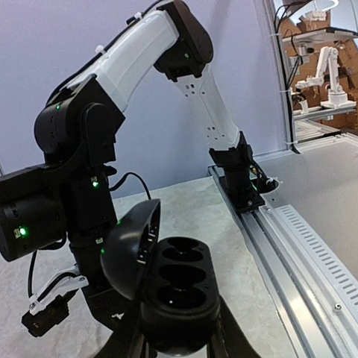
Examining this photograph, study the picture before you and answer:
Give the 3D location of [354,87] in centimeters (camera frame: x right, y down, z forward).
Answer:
(275.3, -142.2, 316.4)

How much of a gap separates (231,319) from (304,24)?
4252 mm

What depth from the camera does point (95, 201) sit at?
0.741 ft

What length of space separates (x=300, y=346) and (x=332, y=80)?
4.274 feet

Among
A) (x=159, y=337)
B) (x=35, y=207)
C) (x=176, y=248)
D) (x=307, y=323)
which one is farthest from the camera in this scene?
(x=307, y=323)

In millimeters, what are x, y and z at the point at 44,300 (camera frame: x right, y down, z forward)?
(-133, 122, 210)

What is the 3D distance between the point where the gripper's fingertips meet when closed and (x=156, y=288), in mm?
28

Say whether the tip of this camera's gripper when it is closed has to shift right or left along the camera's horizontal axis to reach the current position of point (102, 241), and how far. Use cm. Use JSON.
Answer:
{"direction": "left", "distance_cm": 7.2}

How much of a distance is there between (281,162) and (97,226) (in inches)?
25.41

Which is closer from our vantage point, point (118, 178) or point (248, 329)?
point (248, 329)

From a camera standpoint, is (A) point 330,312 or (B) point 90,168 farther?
(A) point 330,312

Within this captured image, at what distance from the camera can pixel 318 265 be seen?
13.23 inches

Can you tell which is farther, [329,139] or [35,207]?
[329,139]

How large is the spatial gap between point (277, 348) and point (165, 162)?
63.8cm

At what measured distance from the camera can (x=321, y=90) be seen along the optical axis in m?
1.247

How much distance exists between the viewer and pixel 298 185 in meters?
0.577

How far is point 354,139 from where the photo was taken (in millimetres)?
754

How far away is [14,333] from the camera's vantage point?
1.049 ft

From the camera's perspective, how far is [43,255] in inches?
21.35

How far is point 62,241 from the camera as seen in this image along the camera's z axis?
204 millimetres

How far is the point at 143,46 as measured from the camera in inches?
10.97

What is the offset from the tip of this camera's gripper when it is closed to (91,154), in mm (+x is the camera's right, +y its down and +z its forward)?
(-73, -72, 112)

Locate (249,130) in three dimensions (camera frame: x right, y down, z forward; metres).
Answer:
(0.226, -0.156, 0.783)

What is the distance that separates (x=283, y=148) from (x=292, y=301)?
0.614m

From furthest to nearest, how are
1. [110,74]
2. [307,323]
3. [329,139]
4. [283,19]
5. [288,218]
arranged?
[329,139] > [283,19] > [288,218] > [307,323] > [110,74]

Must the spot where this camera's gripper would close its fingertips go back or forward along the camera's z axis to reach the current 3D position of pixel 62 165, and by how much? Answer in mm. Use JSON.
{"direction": "forward", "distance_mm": 105}

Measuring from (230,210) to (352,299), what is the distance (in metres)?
0.333
